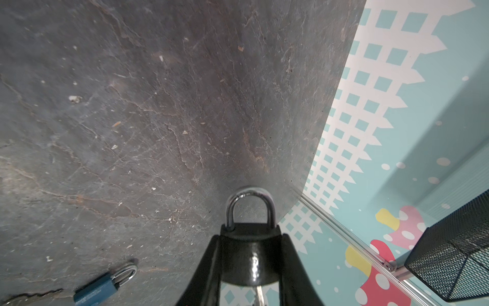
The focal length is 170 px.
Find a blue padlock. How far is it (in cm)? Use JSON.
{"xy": [106, 285], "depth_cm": 21.6}
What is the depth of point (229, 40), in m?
0.18
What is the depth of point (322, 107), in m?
0.46
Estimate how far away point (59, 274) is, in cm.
18.0
